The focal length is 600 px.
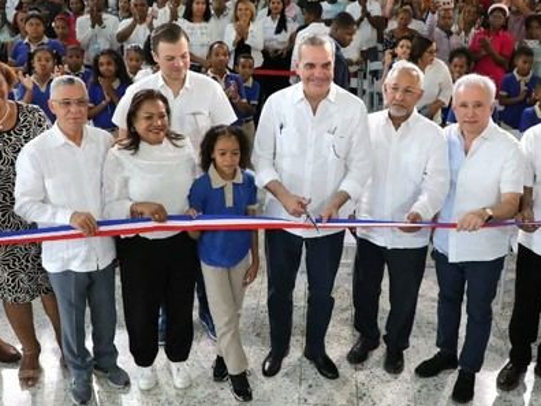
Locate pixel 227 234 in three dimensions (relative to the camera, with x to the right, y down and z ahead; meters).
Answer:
(-0.20, 0.15, 2.89)

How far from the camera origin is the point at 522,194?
2.84m

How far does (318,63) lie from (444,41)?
14.6ft

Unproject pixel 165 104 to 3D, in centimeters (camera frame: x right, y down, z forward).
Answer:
(-49, -46, 279)

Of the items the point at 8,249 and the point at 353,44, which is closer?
the point at 8,249

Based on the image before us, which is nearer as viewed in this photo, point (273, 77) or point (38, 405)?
point (38, 405)

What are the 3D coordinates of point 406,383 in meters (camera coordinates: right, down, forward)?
(0.73, 0.97, 3.27)

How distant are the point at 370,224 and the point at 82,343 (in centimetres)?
155

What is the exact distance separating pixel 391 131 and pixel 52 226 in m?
1.70

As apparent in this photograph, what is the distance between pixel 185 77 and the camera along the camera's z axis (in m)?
3.27

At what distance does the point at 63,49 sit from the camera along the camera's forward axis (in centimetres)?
570

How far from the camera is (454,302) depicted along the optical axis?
3153 millimetres

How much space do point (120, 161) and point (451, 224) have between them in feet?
5.23

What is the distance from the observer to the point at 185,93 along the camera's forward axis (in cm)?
331

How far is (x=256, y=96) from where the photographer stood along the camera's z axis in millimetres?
5779

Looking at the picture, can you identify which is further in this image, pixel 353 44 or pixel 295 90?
pixel 353 44

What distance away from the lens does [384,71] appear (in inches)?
248

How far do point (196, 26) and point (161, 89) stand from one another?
3232 millimetres

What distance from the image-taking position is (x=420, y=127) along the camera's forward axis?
9.46ft

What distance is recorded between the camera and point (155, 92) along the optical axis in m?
2.77

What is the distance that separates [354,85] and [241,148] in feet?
19.2
